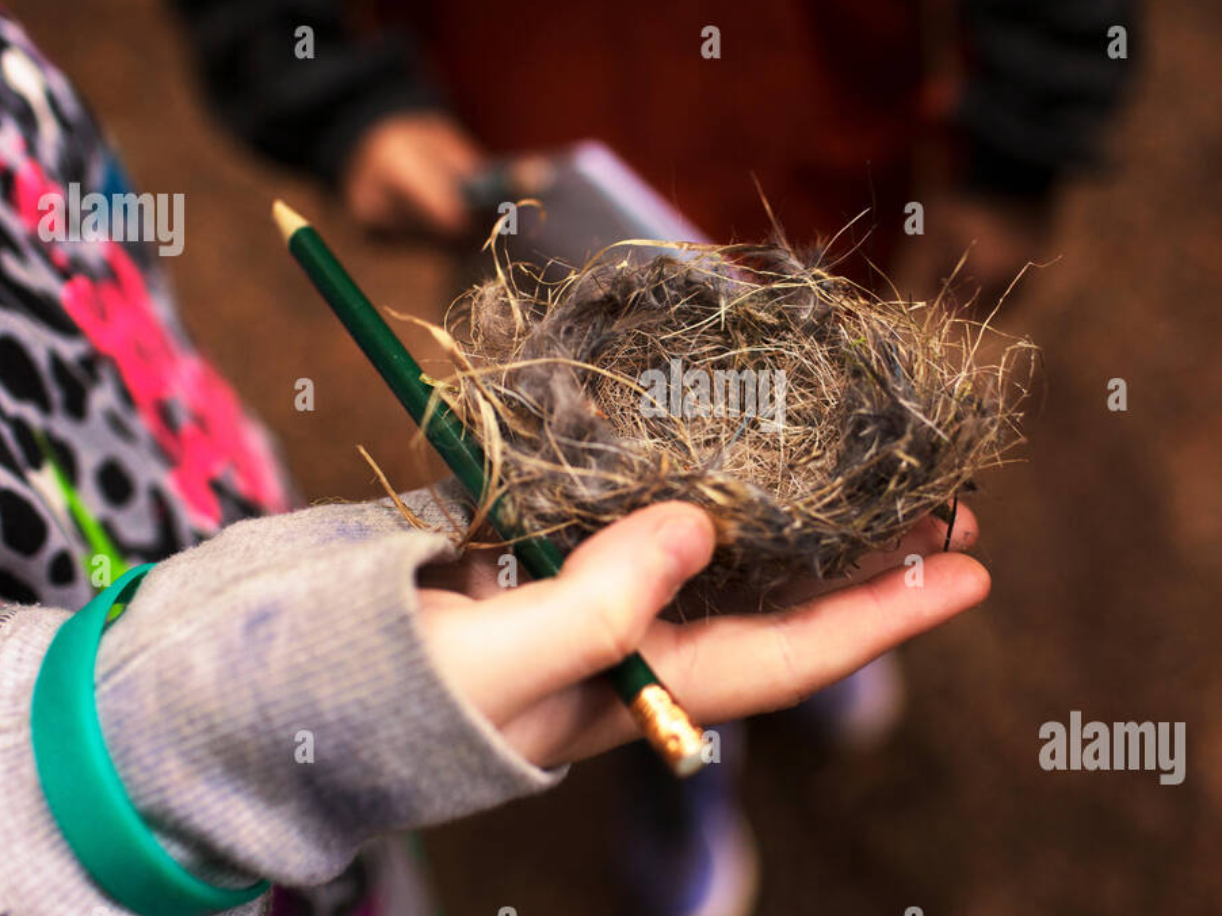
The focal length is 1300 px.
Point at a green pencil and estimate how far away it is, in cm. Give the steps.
Pixel: (473, 474)
Edges: (272, 205), (695, 766)
Apparent span = sqrt((695 - 272)^2 + (766 - 205)^2) = 703 px
Real span ≈ 17.9 cm
Distance = focal length * real span / apparent span = 1300 * 17.9 / 703 = 33.1 cm
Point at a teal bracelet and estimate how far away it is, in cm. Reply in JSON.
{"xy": [100, 785], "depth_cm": 27.1}
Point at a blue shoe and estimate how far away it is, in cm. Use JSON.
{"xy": [692, 854], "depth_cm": 72.3}
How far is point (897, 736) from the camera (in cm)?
81.1
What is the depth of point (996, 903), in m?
0.760
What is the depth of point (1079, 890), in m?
0.758
